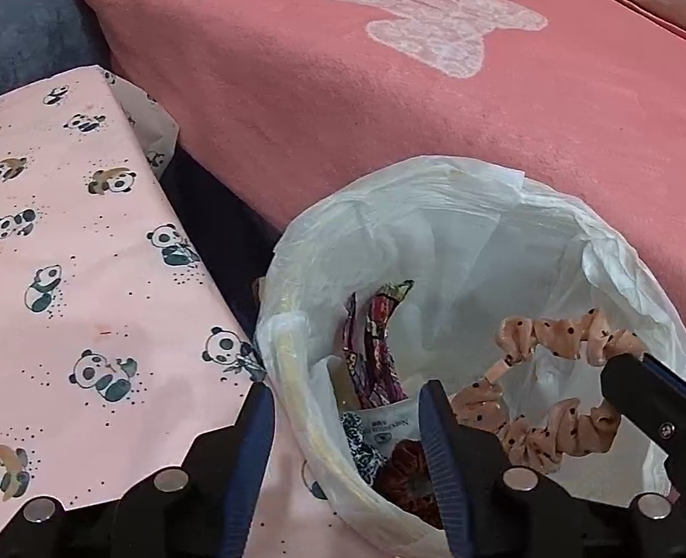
Prompt: Hey, which is nearer the camera, pixel <112, 377> or pixel <78, 3>?
Response: Pixel <112, 377>

Prompt: Quick one: depth of pixel <134, 244>?
Response: 25.1 centimeters

Prompt: How far into the scene is pixel <519, 531>, counting from the camera?
Response: 7.0 centimeters

